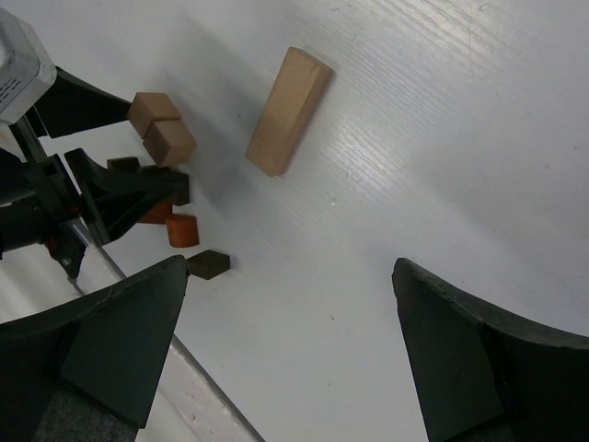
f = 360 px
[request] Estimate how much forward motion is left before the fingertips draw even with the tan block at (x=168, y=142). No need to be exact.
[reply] 17 cm
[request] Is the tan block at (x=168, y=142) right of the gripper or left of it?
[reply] left
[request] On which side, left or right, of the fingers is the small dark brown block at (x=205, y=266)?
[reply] left
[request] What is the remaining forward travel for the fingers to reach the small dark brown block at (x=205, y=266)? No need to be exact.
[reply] 9 cm
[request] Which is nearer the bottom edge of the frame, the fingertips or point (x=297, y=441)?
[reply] point (x=297, y=441)
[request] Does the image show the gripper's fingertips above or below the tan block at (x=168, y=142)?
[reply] below
